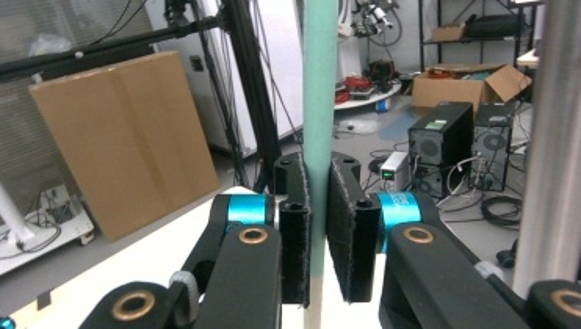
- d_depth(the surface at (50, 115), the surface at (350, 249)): 1.47 m.
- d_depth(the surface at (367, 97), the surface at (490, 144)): 1.31 m.
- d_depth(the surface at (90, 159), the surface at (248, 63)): 0.28 m.
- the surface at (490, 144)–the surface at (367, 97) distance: 1.42 m.
